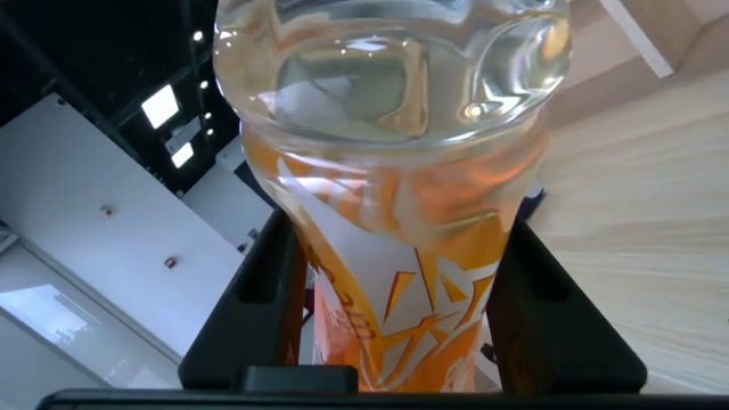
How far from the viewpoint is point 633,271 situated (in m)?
0.33

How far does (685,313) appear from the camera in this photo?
0.27 metres

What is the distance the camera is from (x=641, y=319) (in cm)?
29.1

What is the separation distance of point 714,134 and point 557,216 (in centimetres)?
16.7

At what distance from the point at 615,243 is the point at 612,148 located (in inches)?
6.96

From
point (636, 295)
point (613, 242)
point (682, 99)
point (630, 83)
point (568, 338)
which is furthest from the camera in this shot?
point (630, 83)

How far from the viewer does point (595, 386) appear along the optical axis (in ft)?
0.21

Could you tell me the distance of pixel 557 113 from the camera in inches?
27.23

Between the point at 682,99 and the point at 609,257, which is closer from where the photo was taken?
the point at 609,257

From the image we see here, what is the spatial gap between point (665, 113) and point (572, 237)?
0.20 metres

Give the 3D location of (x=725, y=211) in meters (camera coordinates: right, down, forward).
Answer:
(0.295, 0.004, 0.299)

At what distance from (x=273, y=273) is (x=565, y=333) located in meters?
0.06

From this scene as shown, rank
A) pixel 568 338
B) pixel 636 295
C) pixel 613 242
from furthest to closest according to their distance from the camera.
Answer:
pixel 613 242 > pixel 636 295 > pixel 568 338

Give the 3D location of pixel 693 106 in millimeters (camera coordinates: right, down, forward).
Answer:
(374, -113, 414)

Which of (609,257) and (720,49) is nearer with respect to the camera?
(609,257)

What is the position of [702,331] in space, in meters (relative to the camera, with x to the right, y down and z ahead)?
(0.234, 0.086, 0.253)

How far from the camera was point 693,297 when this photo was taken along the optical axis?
272 mm

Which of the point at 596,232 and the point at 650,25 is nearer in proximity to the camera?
the point at 596,232

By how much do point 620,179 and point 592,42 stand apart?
343mm

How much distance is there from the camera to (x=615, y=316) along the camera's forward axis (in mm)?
310

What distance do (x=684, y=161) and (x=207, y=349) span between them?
1.533 ft

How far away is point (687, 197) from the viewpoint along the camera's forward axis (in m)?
0.33

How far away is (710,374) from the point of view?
0.23 metres
